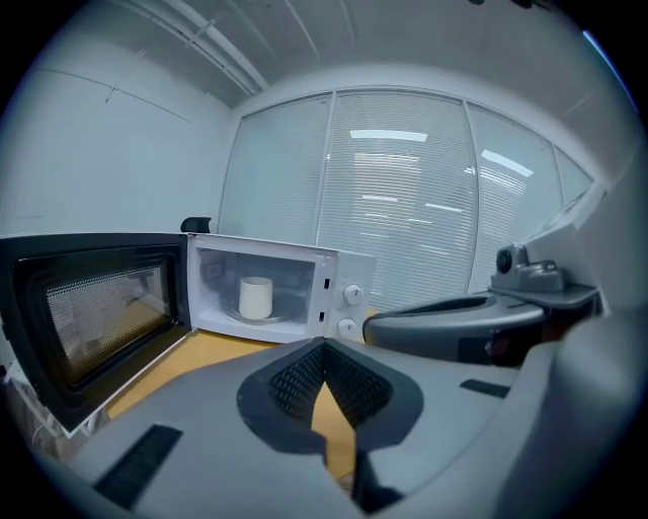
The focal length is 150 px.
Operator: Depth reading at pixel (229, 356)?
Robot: around 28.2 cm
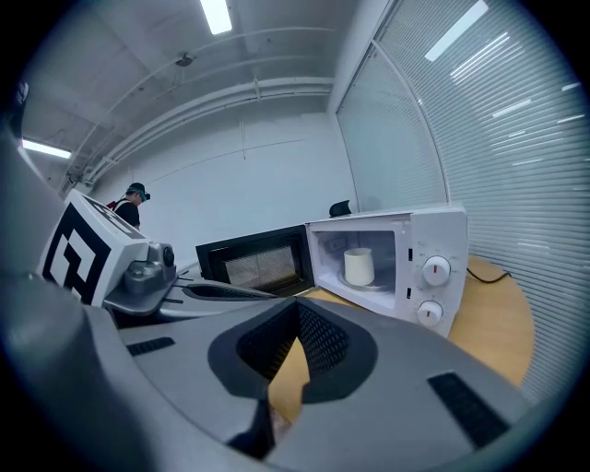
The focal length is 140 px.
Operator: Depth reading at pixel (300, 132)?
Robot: around 195.4 cm
